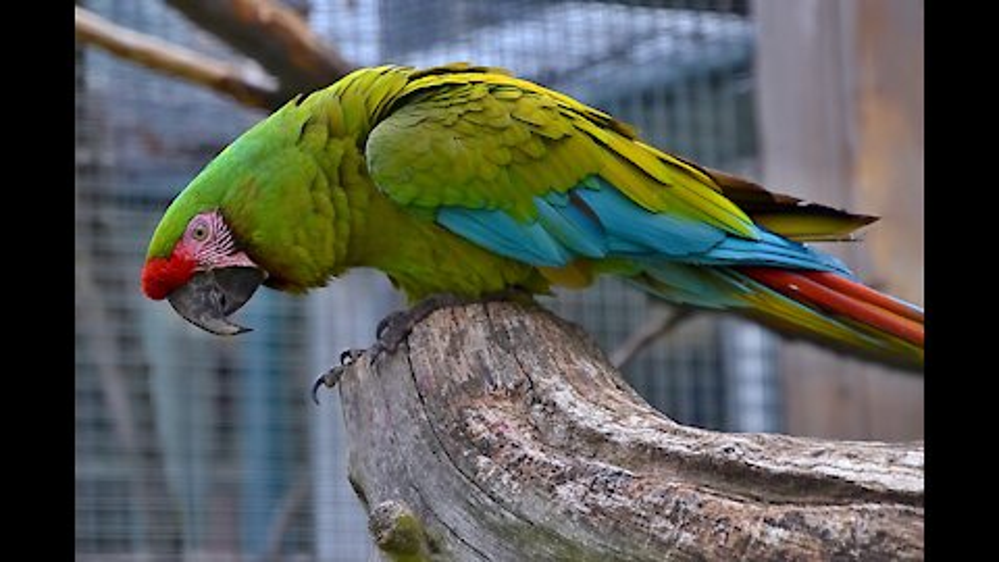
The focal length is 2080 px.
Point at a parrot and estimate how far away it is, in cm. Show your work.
Pixel: (504, 213)
Endpoints: (192, 182), (923, 313)
Size in pixels = √((923 - 192)² + (313 - 182)²) = 743 px
Actual size ≈ 54.0 cm
Depth = focal length × actual size / size in pixels = 2080 × 54.0 / 743 = 151.2 cm
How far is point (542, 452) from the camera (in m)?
1.242
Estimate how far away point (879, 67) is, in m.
1.957
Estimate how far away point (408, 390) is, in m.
1.333
